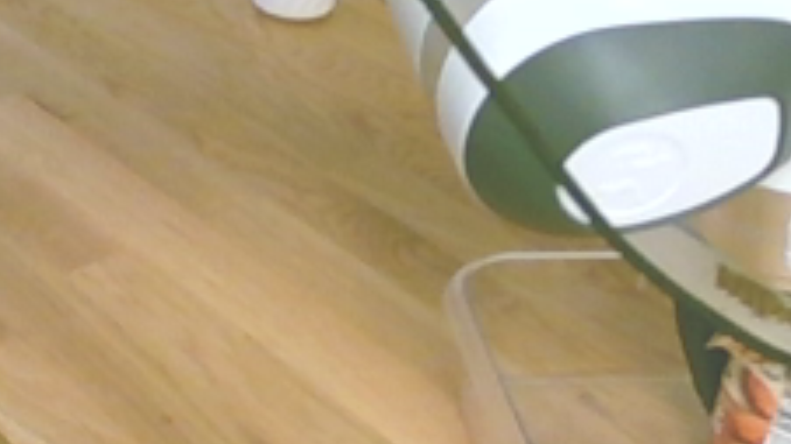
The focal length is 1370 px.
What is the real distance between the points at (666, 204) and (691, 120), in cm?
3.3
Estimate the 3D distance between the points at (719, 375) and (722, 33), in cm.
28.6
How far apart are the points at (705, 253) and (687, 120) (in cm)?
18.2
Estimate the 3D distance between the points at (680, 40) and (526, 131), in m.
0.050
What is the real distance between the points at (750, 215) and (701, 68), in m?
0.111
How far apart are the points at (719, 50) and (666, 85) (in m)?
0.018
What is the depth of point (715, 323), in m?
0.613
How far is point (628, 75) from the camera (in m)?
0.391
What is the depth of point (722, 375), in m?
0.650
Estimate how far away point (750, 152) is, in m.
0.416
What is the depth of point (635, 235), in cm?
60.9
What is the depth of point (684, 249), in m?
0.584
